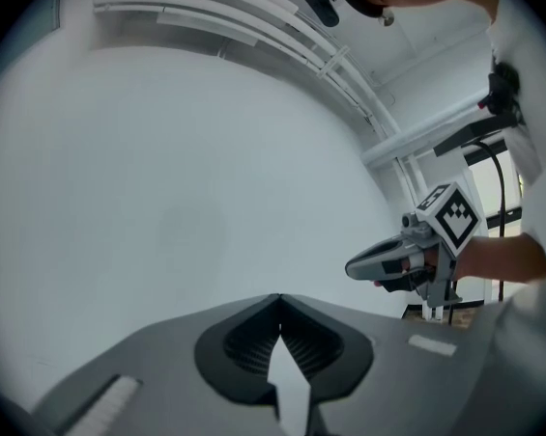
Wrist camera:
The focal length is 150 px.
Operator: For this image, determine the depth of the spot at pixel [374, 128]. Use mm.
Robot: about 1127 mm
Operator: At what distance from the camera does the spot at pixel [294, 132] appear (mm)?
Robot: about 594 mm
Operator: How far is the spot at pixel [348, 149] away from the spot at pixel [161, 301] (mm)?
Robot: about 1138 mm
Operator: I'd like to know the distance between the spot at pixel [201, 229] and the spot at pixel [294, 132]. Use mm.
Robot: about 547 mm
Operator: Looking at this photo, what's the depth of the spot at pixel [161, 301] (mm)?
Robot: about 265 mm
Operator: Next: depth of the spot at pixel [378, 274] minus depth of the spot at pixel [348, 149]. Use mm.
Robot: about -688 mm
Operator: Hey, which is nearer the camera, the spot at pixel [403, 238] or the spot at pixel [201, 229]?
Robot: the spot at pixel [403, 238]
